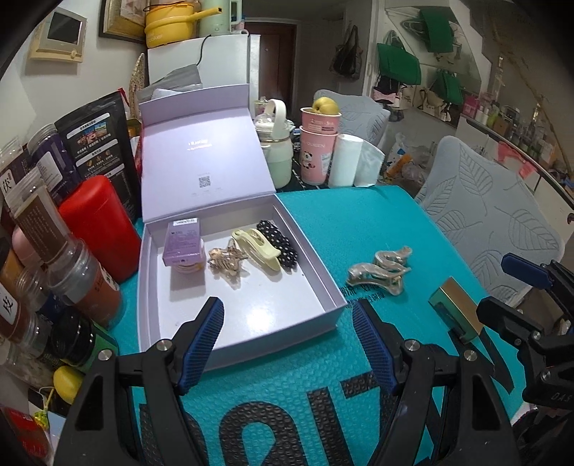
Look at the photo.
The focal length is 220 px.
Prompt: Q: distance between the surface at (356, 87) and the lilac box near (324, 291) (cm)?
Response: 220.5 cm

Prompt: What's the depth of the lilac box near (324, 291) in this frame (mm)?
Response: 261 mm

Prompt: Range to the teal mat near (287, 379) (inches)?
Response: 8.2 in

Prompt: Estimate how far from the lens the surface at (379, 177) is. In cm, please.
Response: 197.9 cm

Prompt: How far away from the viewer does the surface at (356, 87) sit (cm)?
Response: 167.4 cm

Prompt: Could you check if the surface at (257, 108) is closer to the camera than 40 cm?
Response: no

